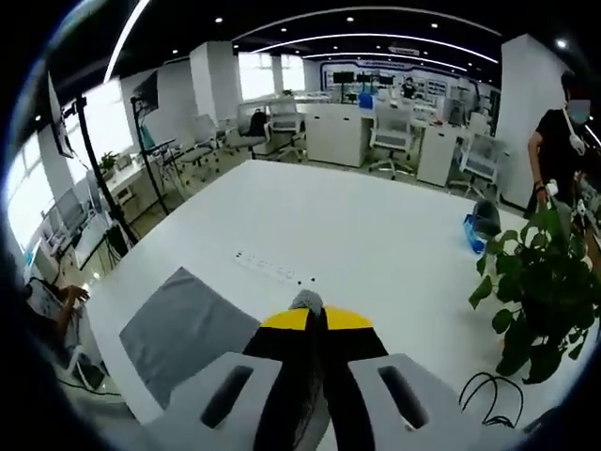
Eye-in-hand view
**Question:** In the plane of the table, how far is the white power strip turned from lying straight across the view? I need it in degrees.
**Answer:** Roughly 28 degrees.

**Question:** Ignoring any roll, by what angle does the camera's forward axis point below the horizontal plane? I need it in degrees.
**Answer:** Roughly 41 degrees.

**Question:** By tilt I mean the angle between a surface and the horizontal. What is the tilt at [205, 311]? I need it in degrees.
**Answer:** Roughly 1 degree.

